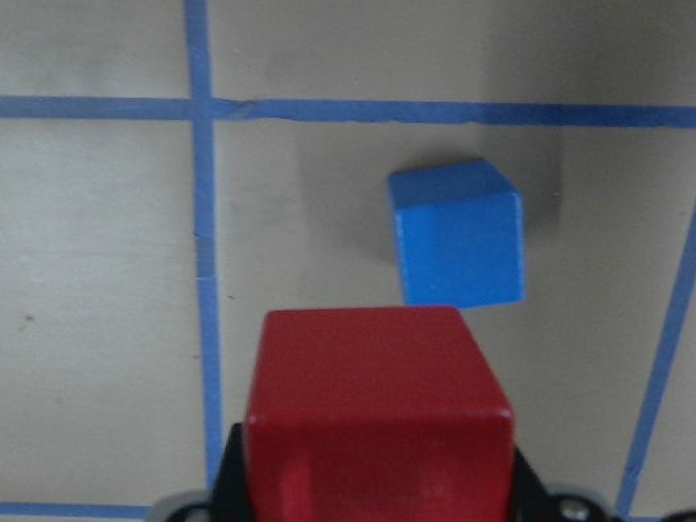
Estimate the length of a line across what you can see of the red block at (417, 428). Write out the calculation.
Actual size ≈ 4.9 cm
Opposite edges: (244, 428), (511, 428)
Apparent size = 511 - 244 = 267 px
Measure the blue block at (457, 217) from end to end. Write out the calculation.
Actual size ≈ 6.4 cm
Opposite edges: (452, 166), (468, 306)
Apparent size = sqrt((468 - 452)^2 + (306 - 166)^2) = 141 px
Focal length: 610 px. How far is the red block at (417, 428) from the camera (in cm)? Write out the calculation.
Depth = focal length * actual size / apparent size = 610 * 4.9 / 267 = 11.2 cm
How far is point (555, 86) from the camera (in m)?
0.27
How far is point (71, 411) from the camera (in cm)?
33.9
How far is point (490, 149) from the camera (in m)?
0.28
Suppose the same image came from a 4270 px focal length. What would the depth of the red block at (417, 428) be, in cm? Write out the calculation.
Depth = focal length * actual size / apparent size = 4270 * 4.9 / 267 = 78.4 cm
